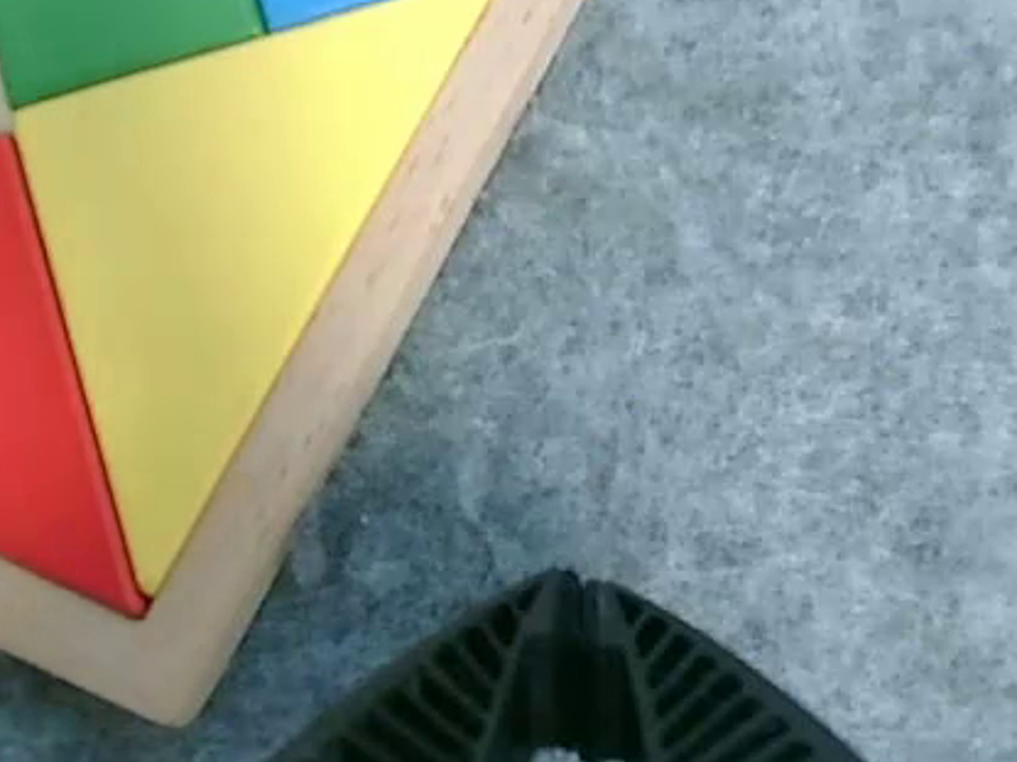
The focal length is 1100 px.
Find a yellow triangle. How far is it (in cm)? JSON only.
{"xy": [209, 187], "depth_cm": 14.4}
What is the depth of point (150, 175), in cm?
14.4
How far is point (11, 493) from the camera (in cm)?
13.4
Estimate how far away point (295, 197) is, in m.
0.145
